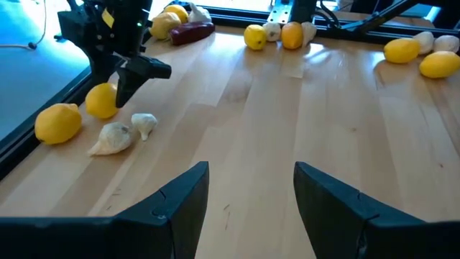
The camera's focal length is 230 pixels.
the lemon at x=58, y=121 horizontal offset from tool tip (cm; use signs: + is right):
-26
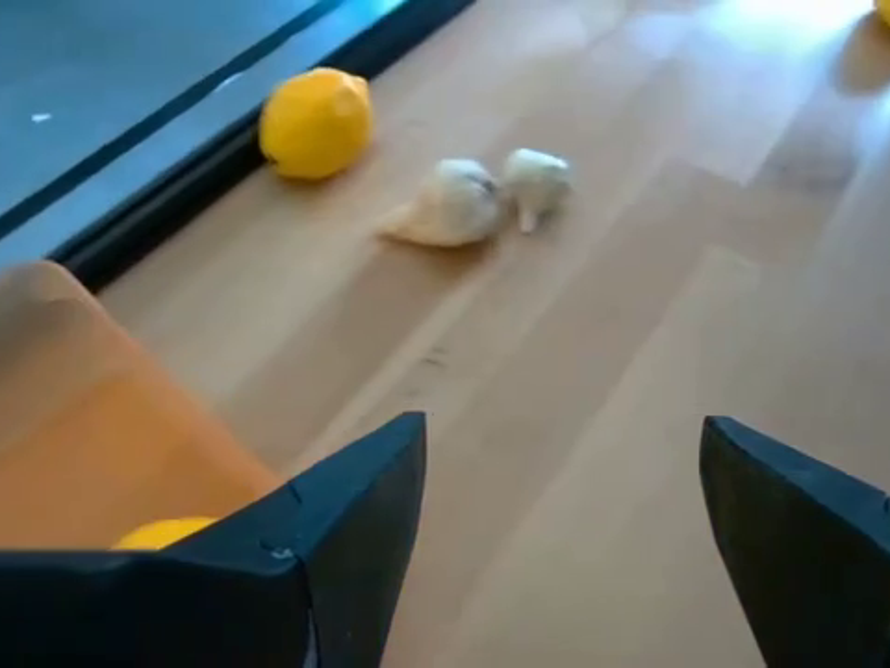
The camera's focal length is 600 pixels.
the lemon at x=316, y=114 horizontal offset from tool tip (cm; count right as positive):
-11
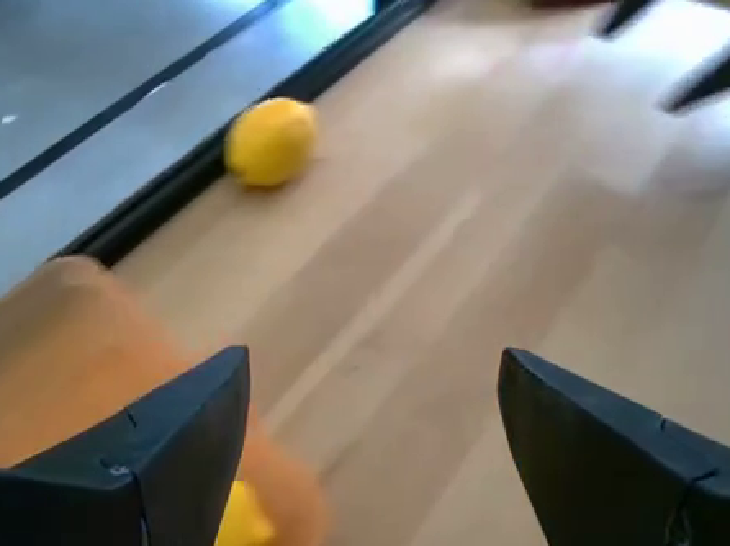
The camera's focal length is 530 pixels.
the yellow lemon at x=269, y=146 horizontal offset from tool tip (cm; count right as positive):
-5
